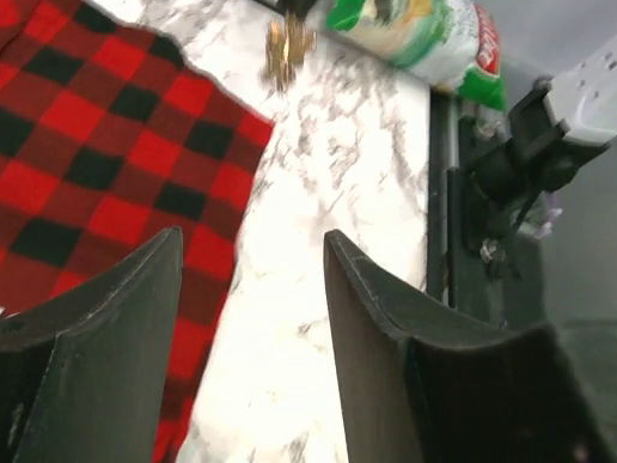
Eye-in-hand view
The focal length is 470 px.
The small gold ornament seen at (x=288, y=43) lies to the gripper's right.
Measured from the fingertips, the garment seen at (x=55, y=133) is 30cm away.
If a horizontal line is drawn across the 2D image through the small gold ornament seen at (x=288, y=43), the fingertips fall below it.
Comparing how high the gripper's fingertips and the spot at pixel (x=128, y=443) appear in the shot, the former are higher.
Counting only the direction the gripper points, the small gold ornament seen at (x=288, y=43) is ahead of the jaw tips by 8cm.
